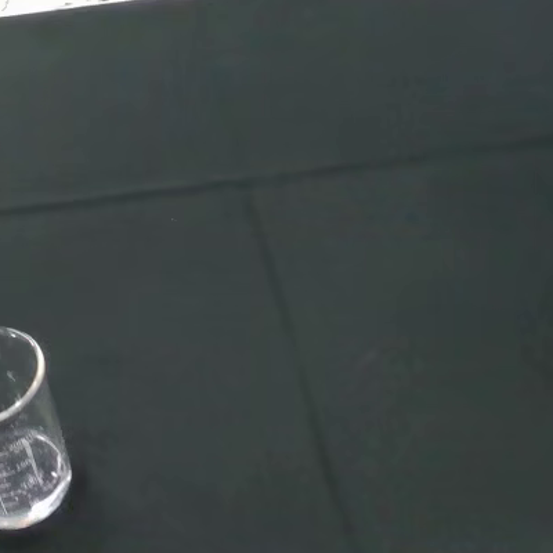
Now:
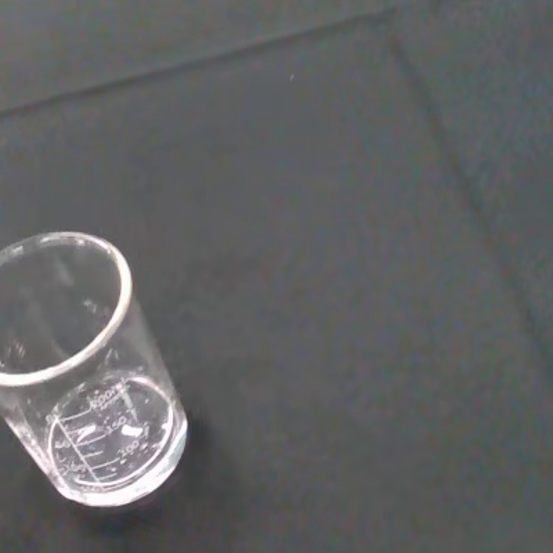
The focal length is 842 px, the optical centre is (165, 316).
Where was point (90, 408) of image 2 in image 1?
[3, 453]
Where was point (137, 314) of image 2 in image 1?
[45, 389]
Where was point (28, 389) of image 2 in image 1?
out of view
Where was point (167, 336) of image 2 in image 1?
[63, 407]
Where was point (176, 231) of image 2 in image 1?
[77, 328]
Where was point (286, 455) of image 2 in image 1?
[141, 499]
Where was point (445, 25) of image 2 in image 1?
[289, 196]
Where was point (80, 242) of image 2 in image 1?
[13, 335]
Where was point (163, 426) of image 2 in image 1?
[53, 473]
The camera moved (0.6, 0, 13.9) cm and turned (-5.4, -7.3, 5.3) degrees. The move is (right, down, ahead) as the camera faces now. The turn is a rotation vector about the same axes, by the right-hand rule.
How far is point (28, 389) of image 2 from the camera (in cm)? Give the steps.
Match in image 1: out of view, so can't triangulate
Depth ≈ 27.4 cm
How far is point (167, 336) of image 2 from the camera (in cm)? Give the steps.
Match in image 1: (63, 407)
Lens distortion: small
Without the rotation = (63, 407) rotated by (5.4, 7.3, -5.3) degrees = (176, 331)
Shift in x = 176 - 167 = 9 px, too small to triangulate
Depth ≈ 39.0 cm
